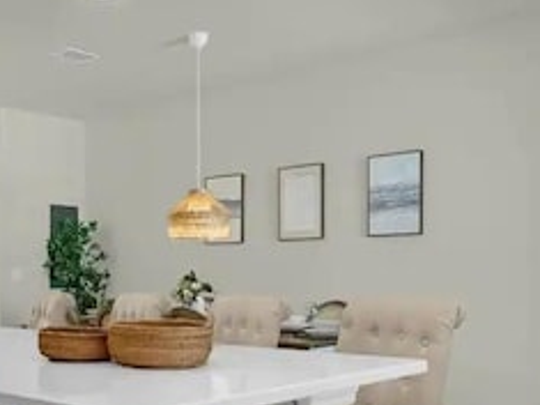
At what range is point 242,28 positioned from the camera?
5554 millimetres

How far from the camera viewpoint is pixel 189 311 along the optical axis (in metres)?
2.22

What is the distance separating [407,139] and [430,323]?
148 inches

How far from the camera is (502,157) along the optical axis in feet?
19.1

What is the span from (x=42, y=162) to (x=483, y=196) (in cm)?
420

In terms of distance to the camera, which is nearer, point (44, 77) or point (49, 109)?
point (44, 77)

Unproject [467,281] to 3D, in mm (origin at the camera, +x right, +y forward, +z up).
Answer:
(1314, 5873, -573)

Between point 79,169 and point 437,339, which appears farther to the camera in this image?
point 79,169

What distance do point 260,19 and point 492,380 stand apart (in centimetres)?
290

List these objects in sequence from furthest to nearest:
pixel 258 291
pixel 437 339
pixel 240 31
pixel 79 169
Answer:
pixel 79 169, pixel 258 291, pixel 240 31, pixel 437 339

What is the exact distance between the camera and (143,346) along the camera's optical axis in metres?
1.89

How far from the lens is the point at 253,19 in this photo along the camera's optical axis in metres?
5.39

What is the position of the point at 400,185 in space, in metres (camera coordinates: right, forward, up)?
(0.90, 6.15, 0.10)

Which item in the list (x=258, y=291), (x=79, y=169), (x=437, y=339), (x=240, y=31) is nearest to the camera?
(x=437, y=339)

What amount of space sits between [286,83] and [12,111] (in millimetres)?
2713

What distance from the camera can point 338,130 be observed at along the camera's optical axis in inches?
256

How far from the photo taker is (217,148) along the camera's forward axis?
7153 mm

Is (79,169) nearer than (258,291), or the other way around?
(258,291)

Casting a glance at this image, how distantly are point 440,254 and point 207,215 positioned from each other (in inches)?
65.5

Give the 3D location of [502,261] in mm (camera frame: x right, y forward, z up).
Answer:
(1498, 5771, -422)

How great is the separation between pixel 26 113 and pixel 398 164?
370 cm

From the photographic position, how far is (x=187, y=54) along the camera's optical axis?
6.07 m

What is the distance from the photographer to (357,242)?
6.32m
